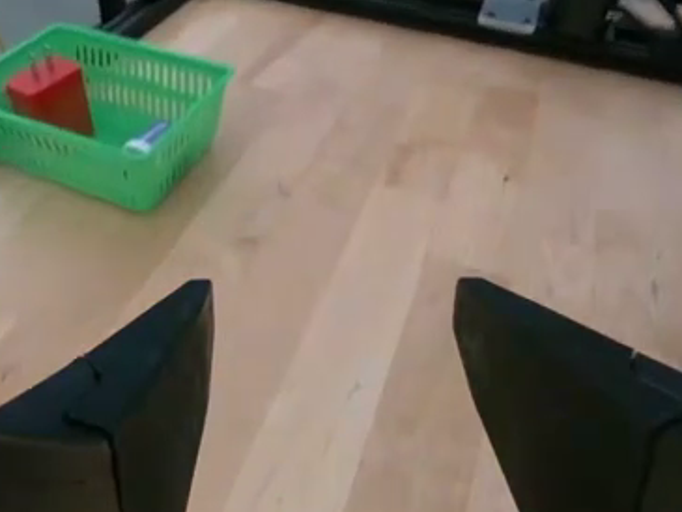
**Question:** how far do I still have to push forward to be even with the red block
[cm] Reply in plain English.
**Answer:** Depth-wise, along the approach, the red block lies in front of the fingers by 29.2 cm.

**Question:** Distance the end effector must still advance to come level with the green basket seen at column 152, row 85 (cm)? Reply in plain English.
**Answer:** The approach-axis offset between the TCP and the green basket is 34.2 cm.

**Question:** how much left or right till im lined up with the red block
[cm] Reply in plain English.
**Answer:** I need to move sideways to line up with the red block, and the move is 15.8 cm left.

